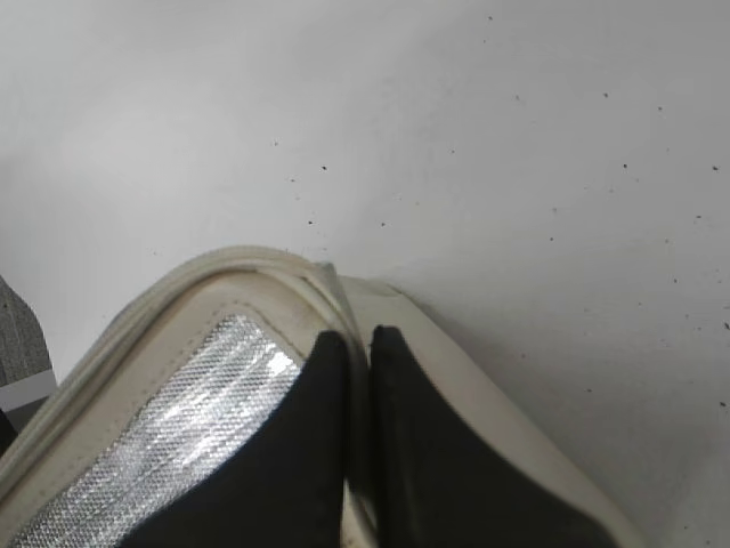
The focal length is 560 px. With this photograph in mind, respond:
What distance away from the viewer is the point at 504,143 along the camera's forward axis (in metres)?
0.232

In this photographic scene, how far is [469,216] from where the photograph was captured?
0.237m

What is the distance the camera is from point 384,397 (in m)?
0.088

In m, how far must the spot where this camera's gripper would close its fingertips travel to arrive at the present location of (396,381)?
0.030

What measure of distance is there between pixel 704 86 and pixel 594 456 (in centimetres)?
14.3

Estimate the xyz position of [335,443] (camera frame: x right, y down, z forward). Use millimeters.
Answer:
(-4, 26, 77)

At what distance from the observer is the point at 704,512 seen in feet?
0.659

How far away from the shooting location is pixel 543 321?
0.224 metres

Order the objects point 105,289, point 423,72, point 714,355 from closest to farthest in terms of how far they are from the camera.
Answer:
point 714,355 → point 423,72 → point 105,289

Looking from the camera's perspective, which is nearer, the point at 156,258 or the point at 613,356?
the point at 613,356

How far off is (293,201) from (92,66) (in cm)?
15.6

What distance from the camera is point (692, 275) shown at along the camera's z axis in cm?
20.5

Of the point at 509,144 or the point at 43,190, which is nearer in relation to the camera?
the point at 509,144

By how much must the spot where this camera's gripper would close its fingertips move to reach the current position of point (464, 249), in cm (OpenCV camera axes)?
(4.2, -2.7, 11.6)

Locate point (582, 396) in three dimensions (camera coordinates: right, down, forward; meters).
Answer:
(0.083, 0.055, 0.217)

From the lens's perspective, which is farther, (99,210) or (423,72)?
(99,210)

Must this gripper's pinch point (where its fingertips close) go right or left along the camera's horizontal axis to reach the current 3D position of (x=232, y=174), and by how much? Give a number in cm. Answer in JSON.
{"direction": "left", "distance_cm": 6.7}

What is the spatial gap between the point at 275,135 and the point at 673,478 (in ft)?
0.724

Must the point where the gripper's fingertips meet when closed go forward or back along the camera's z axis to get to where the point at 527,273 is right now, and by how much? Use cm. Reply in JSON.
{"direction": "forward", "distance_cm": 10.6}

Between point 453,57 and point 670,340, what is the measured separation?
0.467ft

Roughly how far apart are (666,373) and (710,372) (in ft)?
0.045

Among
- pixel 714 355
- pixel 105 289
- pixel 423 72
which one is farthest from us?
pixel 105 289

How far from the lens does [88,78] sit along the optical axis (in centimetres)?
32.4

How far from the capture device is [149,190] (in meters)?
0.303

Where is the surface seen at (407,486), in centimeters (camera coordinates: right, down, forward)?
(0.5, 2.7, 6.5)

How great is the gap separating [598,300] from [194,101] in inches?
8.60

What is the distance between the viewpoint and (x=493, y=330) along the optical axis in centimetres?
23.1
